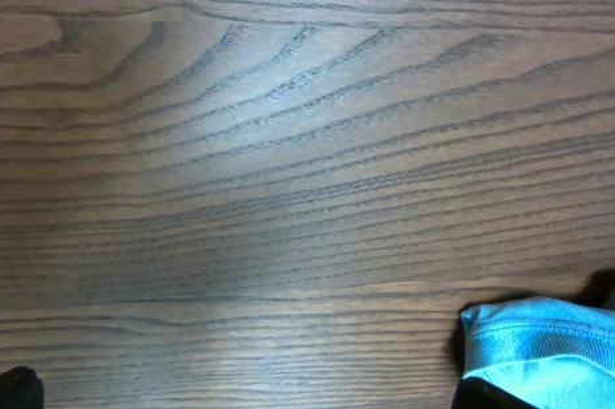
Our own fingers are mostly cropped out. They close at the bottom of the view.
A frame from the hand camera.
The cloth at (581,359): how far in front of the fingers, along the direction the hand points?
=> 98 millimetres
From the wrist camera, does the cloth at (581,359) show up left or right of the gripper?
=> right
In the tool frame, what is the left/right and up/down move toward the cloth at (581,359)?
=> right: 169 millimetres; down: 78 millimetres
